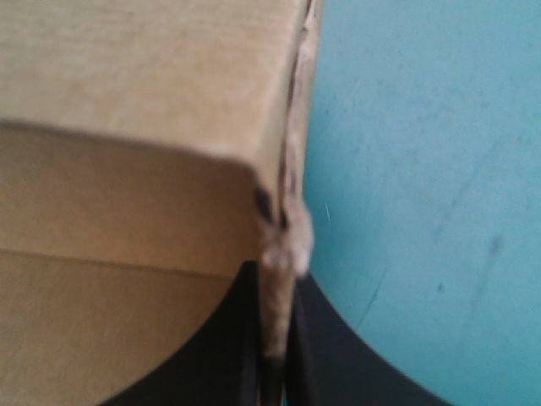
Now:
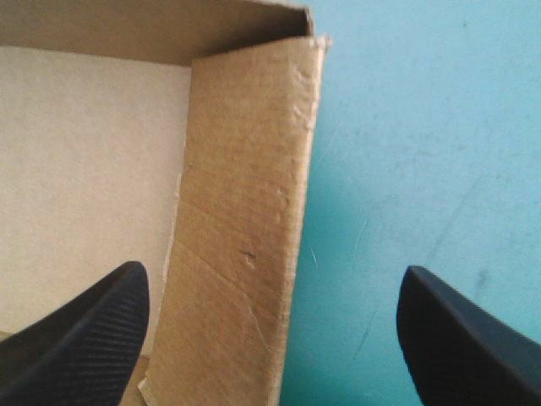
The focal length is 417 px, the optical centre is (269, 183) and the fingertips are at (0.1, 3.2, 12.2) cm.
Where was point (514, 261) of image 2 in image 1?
[528, 229]
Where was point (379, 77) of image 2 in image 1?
[407, 23]
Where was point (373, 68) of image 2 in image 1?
[401, 14]
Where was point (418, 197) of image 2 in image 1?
[438, 154]
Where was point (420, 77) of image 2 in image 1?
[449, 25]
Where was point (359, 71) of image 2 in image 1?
[387, 16]
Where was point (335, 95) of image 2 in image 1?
[360, 39]
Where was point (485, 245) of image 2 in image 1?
[500, 210]
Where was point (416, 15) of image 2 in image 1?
out of view
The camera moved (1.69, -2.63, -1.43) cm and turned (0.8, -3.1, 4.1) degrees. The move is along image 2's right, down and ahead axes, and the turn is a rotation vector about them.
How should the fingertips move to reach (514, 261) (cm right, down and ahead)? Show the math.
In image 1: (528, 229)
Lens distortion: small
Without the rotation = (528, 229) rotated by (-0.8, 3.1, -4.1) degrees = (564, 217)
Parallax in x = 564 − 514 = 50 px
Pixels from centre = 564 − 269 = 295 px
Depth = (focal length × move right − pixels from centre × move ahead) ÷ parallax = (417 × 1.69 − 295 × (-1.43)) ÷ 50 = (704.73 − (-421.85)) ÷ 50 = 1126.58 ÷ 50 = 22.5 cm
Right of the camera ≈ 13.0 cm
Down from the camera ≈ 4.2 cm
Offset = (right, down, depth) − fingertips = (13.0, 4.2, 22.5) − (0.1, 3.2, 12.2) = (12.9, 1.0, 10.3) cm
Would the fingertips close on that exact spot? no
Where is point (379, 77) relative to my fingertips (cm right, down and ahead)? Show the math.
In image 1: (407, 23)
Lens distortion: small
Without the rotation = (407, 23) rotated by (-0.8, 3.1, -4.1) degrees = (420, 16)
Parallax in y = 16 − 77 = -61 px
Pixels from centre = 16 − 183 = -167 px
Depth = (focal length × move down − pixels from centre × move ahead) ÷ parallax = (417 × (-2.63) − (-167) × (-1.43)) ÷ (-61) = (-1096.71 − 238.81) ÷ (-61) = -1335.52 ÷ (-61) = 21.9 cm
Right of the camera = (x − centre x) × depth ÷ focal length = (379 − 269) × 21.9 ÷ 417 = 5.8 cm
Down from the camera = (y − centre y) × depth ÷ focal length = (77 − 183) × 21.9 ÷ 417 = -5.6 cm
Offset = (right, down, depth) − fingertips = (5.8, -5.6, 21.9) − (0.1, 3.2, 12.2) = (5.7, -8.8, 9.7) cm
Would the fingertips close on that exact spot? no
